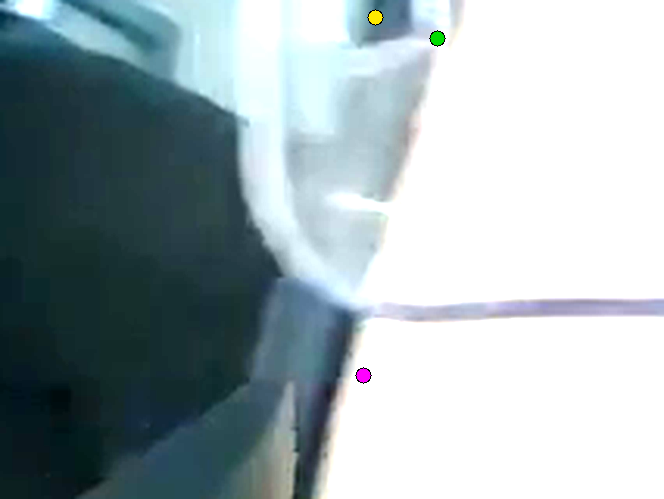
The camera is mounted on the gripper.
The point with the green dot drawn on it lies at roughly 27 centimetres from the camera.
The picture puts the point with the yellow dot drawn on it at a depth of 28 centimetres.
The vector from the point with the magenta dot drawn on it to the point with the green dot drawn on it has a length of 9 centimetres.
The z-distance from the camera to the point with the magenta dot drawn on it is 26 centimetres.
